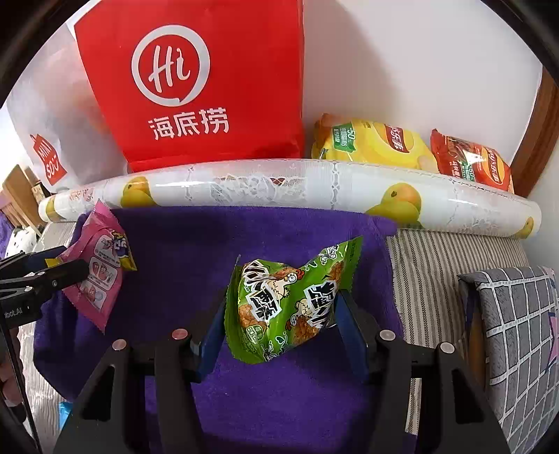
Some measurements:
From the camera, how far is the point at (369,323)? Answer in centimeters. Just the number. 7.9
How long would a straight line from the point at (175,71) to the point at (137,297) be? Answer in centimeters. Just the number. 20.7
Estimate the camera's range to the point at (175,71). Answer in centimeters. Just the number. 12.4
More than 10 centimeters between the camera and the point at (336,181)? yes
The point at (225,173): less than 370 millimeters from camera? yes
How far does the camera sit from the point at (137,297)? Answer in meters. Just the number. 0.163
